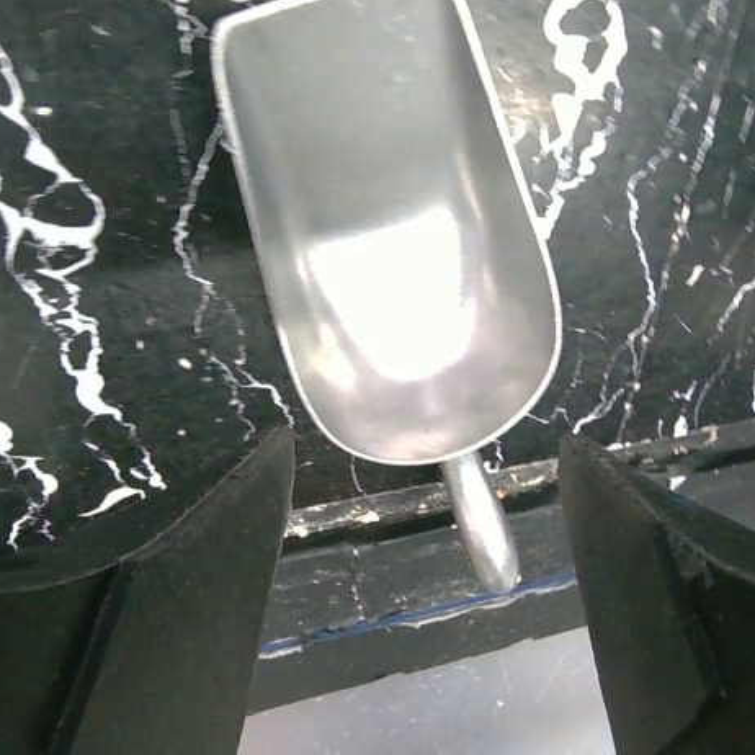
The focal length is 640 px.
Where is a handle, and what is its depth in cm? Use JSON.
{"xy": [479, 510], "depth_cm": 23.5}
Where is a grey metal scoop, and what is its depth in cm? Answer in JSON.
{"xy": [402, 255], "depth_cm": 20.3}
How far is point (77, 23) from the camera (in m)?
0.151
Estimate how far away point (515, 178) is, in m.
0.169
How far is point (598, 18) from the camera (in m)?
0.184
